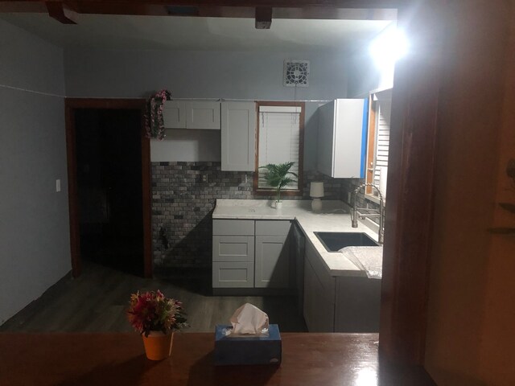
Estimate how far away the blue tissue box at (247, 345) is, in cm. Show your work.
Edge pixels: (213, 345), (281, 344)
Actual span ≈ 19.5 cm
Apparent span = √((281 - 213)² + (345 - 344)²) = 68 px
Focal length ≈ 390 px
Depth = focal length × actual span / apparent span = 390 × 19.5 / 68 = 111.8 cm
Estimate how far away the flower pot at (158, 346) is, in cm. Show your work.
Edge pixels: (142, 339), (173, 339)
Actual span ≈ 9.0 cm
Apparent span = 173 - 142 = 31 px
Depth = focal length × actual span / apparent span = 390 × 9.0 / 31 = 113.2 cm
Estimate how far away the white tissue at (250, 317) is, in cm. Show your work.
Edge pixels: (230, 319), (268, 319)
Actual span ≈ 11.5 cm
Apparent span = 268 - 230 = 38 px
Depth = focal length × actual span / apparent span = 390 × 11.5 / 38 = 118.0 cm
